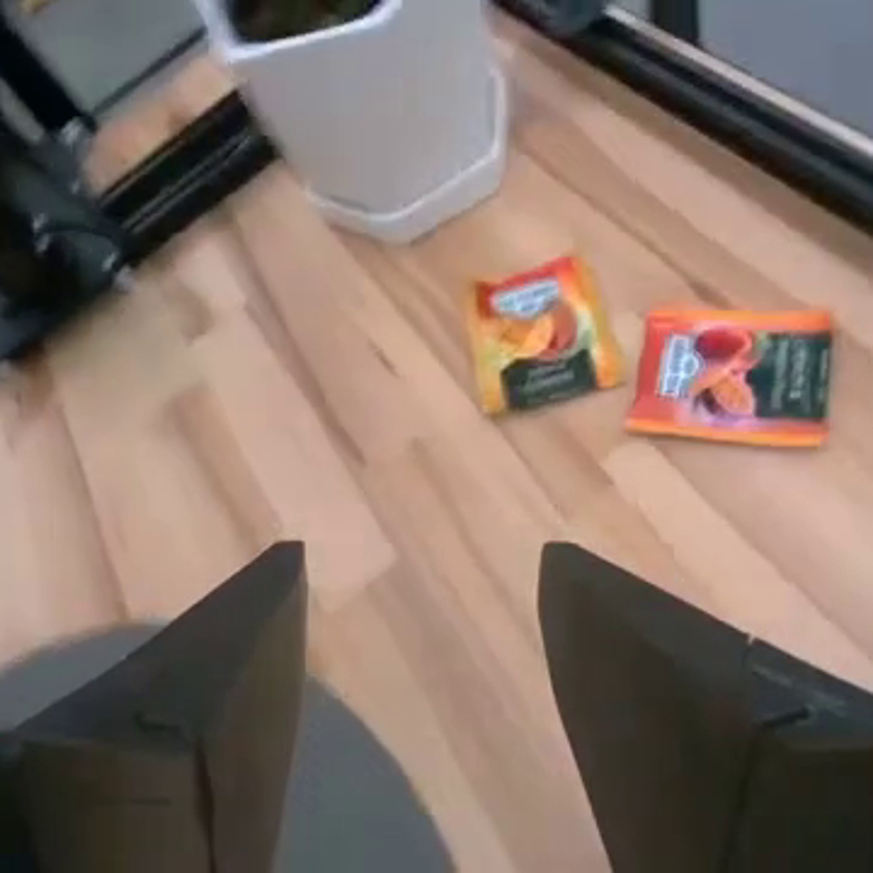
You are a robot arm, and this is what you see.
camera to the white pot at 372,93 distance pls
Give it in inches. 14.4 in.
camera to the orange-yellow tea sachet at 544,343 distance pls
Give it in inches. 14.9 in.
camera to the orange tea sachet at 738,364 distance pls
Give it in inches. 13.1 in.
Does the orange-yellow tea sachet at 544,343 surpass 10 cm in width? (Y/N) N.
